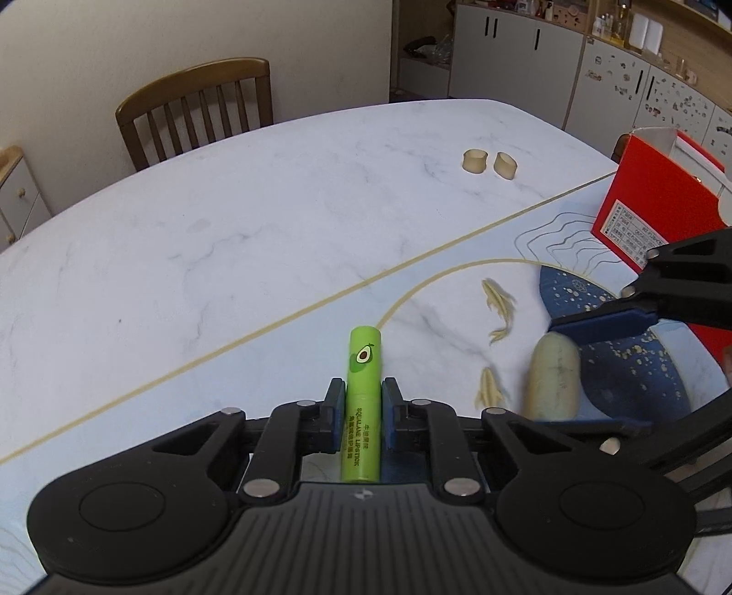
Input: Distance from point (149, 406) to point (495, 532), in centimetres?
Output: They're about 18.8 cm apart.
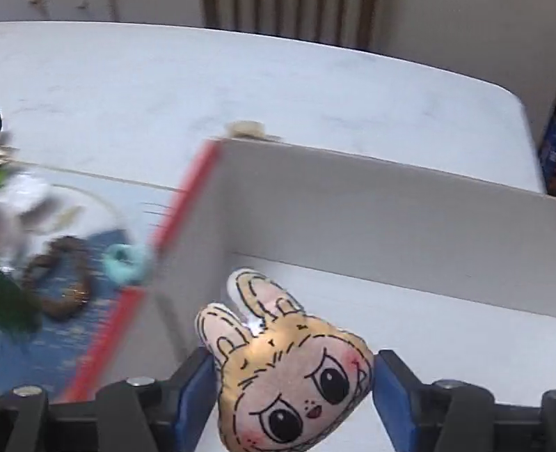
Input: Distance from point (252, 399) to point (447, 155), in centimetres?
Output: They're about 40.4 cm apart.
